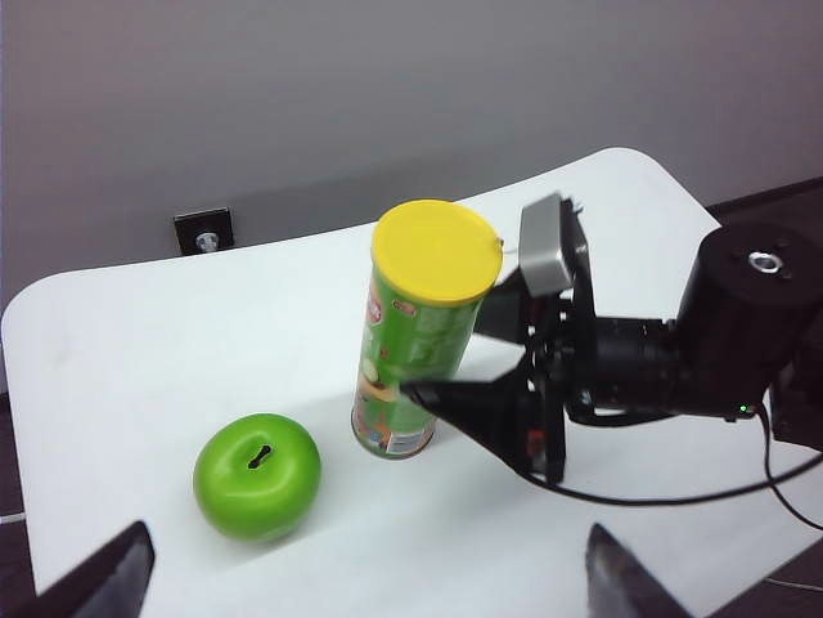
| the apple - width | 7.9 cm. |
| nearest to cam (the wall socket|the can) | The can. |
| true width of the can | 6.1 cm. |
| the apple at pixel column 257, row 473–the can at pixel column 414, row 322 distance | 15.1 cm. |
